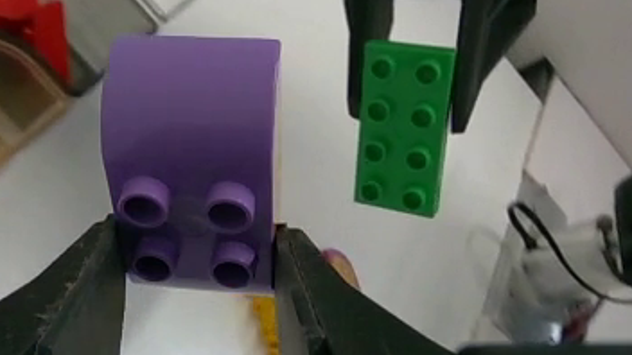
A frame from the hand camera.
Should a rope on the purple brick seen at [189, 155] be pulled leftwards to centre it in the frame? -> No
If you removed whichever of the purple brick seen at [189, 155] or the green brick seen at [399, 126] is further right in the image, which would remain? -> The purple brick
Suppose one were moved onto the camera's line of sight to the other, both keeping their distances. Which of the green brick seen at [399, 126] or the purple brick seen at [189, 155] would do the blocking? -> The purple brick
